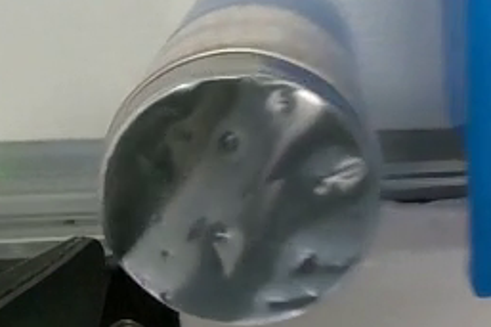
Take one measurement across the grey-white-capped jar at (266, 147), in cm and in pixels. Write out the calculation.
Physical size ≈ 5.3 cm
Edge pixels: (106, 147), (377, 147)
Apparent size = 377 − 106 = 271 px
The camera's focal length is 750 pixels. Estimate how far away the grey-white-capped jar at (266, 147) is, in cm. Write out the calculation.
Depth = focal length × physical size / apparent size = 750 × 5.3 / 271 = 14.7 cm
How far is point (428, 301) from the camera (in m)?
0.337
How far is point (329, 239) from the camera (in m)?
0.153
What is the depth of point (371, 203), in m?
0.151
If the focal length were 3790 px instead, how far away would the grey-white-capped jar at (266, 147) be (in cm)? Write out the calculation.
Depth = focal length × physical size / apparent size = 3790 × 5.3 / 271 = 74.1 cm
